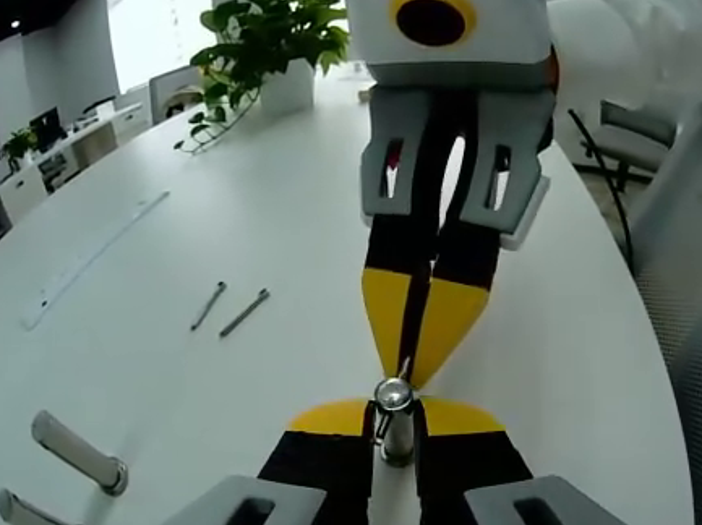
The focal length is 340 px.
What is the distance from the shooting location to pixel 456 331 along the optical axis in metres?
0.119

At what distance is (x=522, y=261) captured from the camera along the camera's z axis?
250 mm

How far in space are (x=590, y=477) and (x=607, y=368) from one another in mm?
74

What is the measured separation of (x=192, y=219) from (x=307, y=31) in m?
0.530

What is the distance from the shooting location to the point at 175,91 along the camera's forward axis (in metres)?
1.651

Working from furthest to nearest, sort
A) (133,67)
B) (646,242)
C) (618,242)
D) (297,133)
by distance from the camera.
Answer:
1. (133,67)
2. (297,133)
3. (618,242)
4. (646,242)

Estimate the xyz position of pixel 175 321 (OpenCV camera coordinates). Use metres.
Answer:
(-0.141, 0.047, 0.247)

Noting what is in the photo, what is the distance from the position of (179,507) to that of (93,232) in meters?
0.439

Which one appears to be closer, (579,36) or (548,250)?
(579,36)

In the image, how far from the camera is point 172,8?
234.3cm

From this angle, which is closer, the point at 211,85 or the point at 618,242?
the point at 618,242

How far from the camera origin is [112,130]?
7.807 ft

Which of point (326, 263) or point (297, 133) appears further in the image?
point (297, 133)

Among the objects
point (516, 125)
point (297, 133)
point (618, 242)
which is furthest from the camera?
point (297, 133)

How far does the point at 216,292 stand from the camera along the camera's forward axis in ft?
0.870

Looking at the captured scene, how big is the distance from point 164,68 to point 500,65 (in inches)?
153.64

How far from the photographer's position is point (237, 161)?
0.522 metres

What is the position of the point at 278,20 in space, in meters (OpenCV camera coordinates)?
(-0.179, -0.534, 0.616)

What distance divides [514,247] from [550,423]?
0.350 feet

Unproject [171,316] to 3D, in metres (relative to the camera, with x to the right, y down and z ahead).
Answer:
(-0.148, 0.045, 0.252)

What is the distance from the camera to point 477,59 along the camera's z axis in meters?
0.099

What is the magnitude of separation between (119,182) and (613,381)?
79.4 centimetres

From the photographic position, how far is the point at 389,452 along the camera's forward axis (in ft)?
0.476
